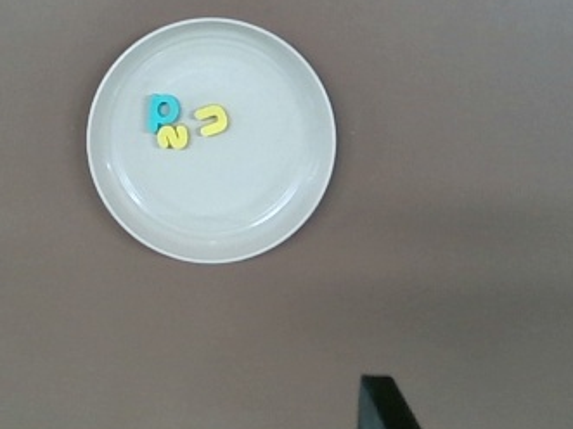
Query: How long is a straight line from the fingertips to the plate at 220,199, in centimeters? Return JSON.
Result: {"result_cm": 39.8}
